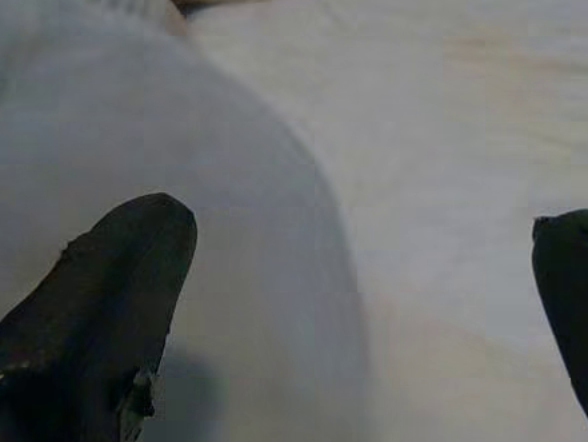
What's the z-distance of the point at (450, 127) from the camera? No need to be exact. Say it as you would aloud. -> Fifty-five centimetres.
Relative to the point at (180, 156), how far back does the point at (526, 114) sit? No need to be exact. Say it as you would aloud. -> Thirty-three centimetres.
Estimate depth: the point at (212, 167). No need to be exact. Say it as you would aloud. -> Twenty-three centimetres.
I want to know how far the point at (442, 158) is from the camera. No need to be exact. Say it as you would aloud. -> Fifty-one centimetres.
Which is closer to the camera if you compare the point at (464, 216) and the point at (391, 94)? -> The point at (464, 216).
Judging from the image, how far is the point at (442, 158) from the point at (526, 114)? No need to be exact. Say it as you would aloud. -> Twelve centimetres.
